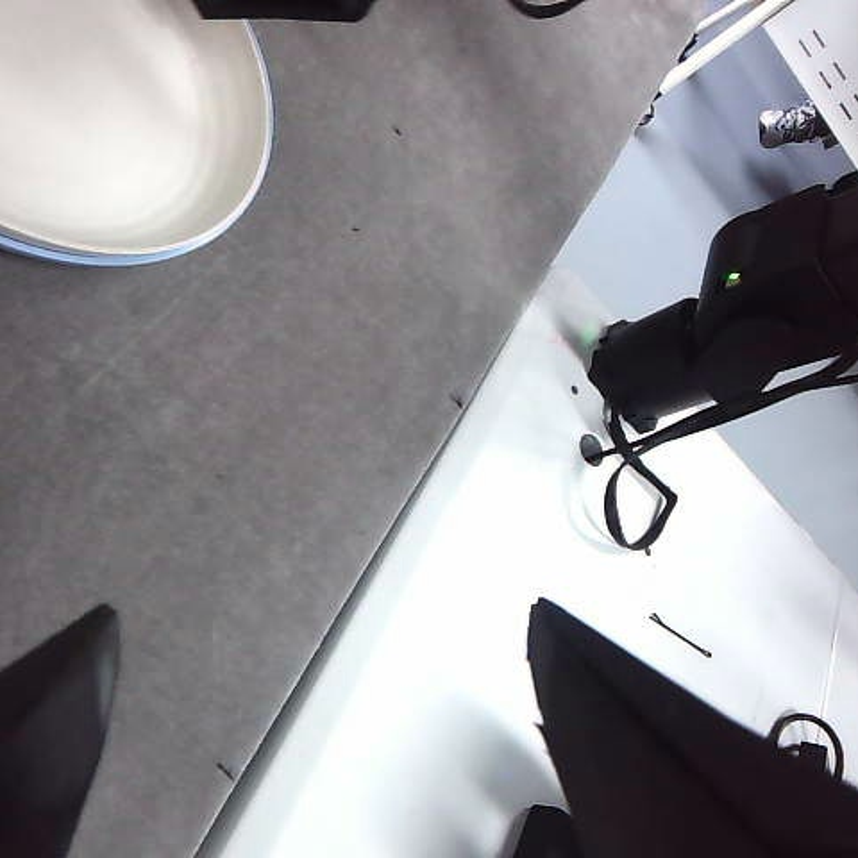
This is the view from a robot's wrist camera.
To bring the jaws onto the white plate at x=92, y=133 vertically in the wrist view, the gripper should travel 6.8 cm up.
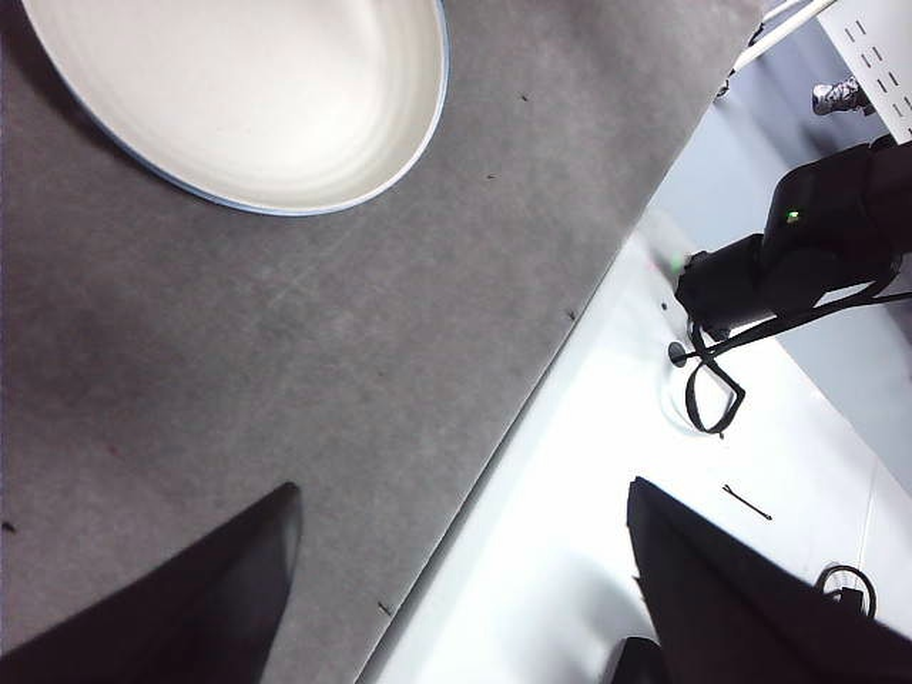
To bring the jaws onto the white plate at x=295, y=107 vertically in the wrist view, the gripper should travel 6.7 cm up.
